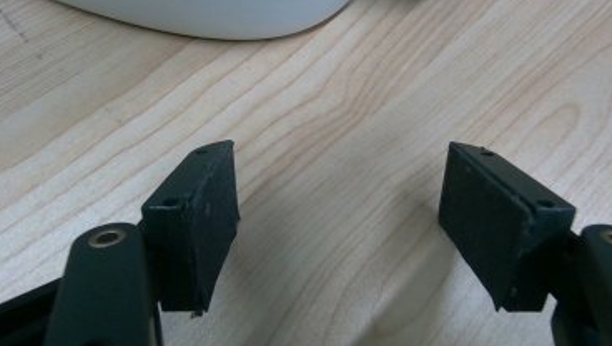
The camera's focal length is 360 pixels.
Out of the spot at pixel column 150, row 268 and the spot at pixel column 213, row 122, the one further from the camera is the spot at pixel column 213, row 122.
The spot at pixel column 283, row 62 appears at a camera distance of 133 mm.
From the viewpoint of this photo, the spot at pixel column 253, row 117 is 123 mm away.
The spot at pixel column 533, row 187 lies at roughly 69 mm from the camera.
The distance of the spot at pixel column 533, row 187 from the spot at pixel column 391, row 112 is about 61 mm.
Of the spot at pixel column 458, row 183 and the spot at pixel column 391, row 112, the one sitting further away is the spot at pixel column 391, row 112.
